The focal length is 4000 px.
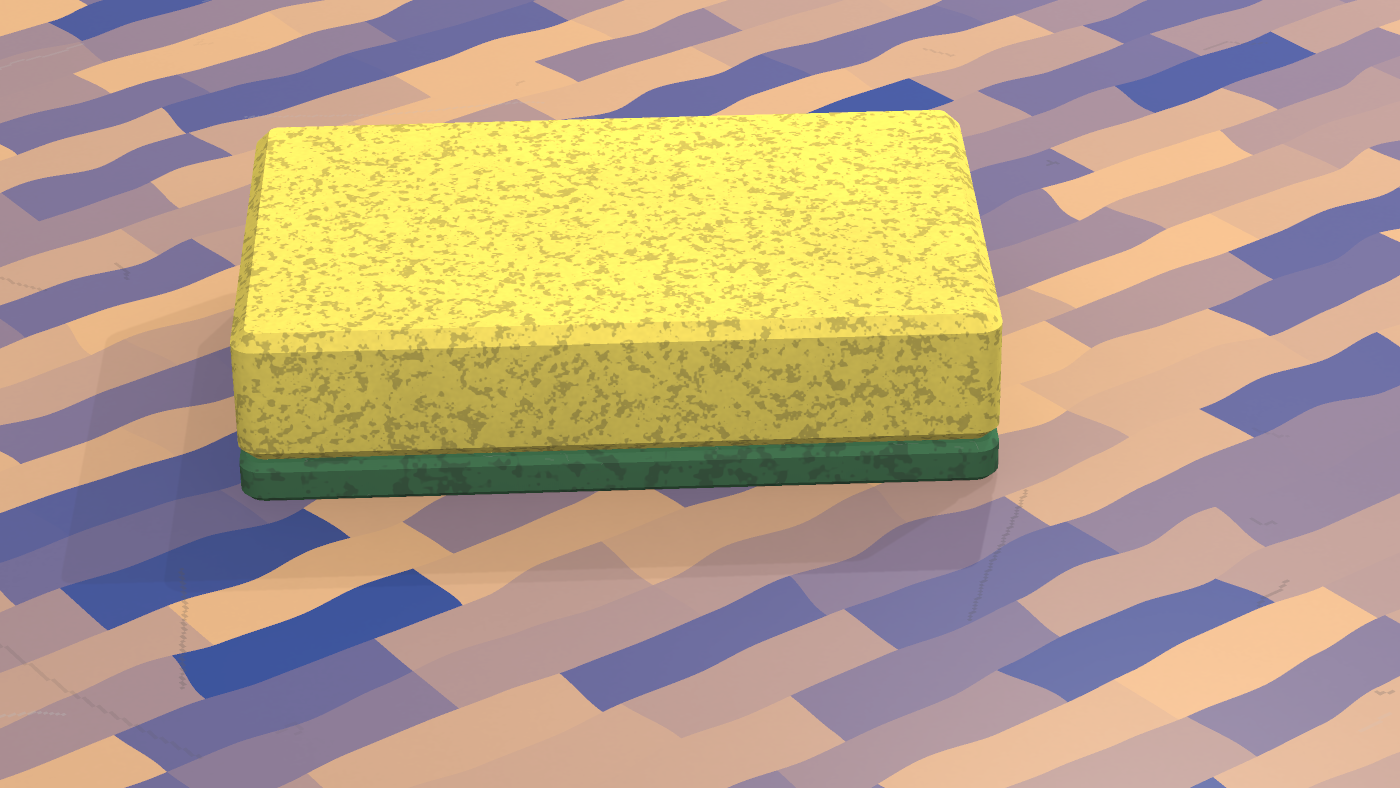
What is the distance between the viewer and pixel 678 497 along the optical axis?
1.794ft

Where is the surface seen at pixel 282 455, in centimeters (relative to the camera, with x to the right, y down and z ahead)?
(-5.7, 0.8, 54.4)

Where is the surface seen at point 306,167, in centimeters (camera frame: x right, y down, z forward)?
(-5.7, -3.3, 57.9)

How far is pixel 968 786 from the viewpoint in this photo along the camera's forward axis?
0.487 m

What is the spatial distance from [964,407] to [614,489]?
49 millimetres

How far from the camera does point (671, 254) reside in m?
0.554

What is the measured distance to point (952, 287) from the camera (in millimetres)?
545

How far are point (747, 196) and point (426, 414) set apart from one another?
2.40 inches

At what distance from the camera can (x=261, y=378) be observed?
537 mm

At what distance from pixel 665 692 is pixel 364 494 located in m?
0.063

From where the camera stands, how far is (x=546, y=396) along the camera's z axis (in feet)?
1.771

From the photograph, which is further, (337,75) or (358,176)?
(337,75)

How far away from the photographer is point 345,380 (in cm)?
53.7

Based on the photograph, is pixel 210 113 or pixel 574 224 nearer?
pixel 574 224

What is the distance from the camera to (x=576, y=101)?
25.88 inches

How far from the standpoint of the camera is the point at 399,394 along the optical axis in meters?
0.539

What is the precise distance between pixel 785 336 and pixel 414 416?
0.051 metres

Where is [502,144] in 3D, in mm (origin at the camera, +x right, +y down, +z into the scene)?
(-29, -37, 585)

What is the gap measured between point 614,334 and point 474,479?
29 millimetres

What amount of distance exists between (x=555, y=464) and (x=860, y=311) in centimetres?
4.7

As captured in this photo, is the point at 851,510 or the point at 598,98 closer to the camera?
the point at 851,510
